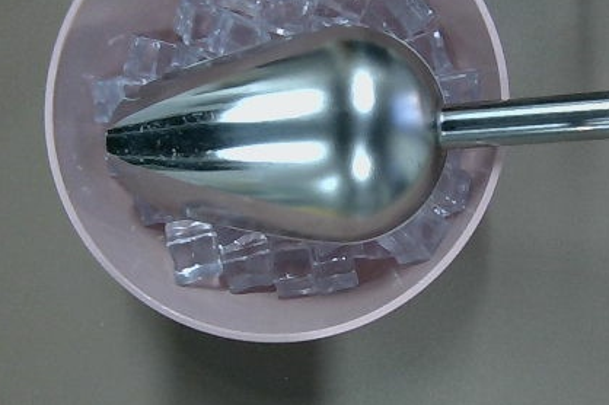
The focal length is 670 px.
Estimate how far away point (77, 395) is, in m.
0.381
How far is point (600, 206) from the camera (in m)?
0.373
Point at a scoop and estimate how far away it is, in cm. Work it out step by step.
Location: (313, 137)
Edges: (374, 31), (420, 206)
Apparent size = √((420 - 374)² + (206 - 31)²) = 181 px
Physical size ≈ 7.5 cm
Distance from the camera = focal length × physical size / apparent size = 670 × 7.5 / 181 = 27.8 cm
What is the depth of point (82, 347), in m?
0.382
